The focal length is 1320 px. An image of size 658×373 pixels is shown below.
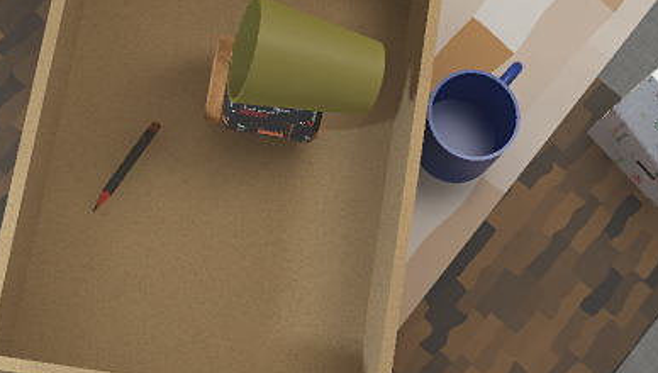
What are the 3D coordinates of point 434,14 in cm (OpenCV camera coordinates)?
(8.6, -13.9, 105.9)

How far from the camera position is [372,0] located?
3.873 ft

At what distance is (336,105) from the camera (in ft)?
3.361

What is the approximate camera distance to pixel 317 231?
3.693ft

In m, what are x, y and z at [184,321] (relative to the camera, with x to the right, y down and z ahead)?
(-0.119, 0.111, 1.094)

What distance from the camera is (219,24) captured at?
1.158 meters

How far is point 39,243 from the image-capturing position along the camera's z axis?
1.095 meters

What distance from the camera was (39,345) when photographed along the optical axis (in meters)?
1.076

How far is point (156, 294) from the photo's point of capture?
43.19 inches

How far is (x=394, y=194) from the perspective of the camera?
3.516 ft

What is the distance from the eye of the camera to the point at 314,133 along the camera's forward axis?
3.581ft

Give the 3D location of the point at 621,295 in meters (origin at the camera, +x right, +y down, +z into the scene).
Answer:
(0.258, 0.097, 1.149)
